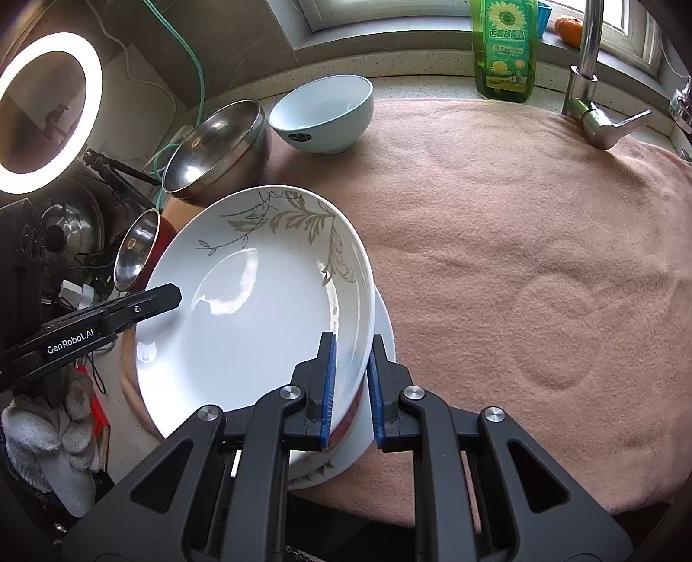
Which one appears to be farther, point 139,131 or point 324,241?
point 139,131

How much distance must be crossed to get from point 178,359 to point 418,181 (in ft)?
0.80

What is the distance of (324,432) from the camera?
0.211 feet

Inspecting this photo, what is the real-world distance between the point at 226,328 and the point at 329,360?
0.345 ft

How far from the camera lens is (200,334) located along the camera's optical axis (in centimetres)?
17.1

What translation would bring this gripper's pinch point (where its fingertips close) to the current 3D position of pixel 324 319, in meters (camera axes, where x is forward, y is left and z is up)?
(0.019, 0.014, 0.010)

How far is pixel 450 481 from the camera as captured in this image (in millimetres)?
43

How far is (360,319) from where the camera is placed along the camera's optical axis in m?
0.13

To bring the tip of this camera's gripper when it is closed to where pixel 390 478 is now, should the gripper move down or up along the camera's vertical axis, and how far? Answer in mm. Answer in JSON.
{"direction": "down", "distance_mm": 107}

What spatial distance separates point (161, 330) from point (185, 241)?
7.2 centimetres

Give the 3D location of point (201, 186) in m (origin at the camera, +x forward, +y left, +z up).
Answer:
(0.219, 0.140, 0.084)

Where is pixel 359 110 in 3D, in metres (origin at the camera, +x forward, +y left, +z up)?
(0.206, -0.011, 0.145)

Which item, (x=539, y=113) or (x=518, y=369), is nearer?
(x=518, y=369)

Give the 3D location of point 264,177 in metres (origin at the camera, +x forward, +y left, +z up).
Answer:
(0.284, 0.096, 0.110)

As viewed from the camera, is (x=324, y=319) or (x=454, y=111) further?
(x=454, y=111)

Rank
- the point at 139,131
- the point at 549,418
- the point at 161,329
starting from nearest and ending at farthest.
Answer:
the point at 549,418
the point at 161,329
the point at 139,131

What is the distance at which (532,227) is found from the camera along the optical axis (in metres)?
0.17

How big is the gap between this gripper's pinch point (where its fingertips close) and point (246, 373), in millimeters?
74

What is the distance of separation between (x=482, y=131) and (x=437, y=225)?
0.440ft

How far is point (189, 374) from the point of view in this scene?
156mm

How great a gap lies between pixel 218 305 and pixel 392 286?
0.13 metres

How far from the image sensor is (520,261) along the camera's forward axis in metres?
0.17

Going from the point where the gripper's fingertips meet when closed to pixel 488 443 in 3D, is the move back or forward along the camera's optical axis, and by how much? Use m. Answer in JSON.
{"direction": "back", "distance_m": 0.075}

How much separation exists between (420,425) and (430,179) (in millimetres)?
205

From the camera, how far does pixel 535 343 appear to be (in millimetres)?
149

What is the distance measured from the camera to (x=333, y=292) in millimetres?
150

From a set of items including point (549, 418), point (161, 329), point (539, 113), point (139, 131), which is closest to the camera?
point (549, 418)
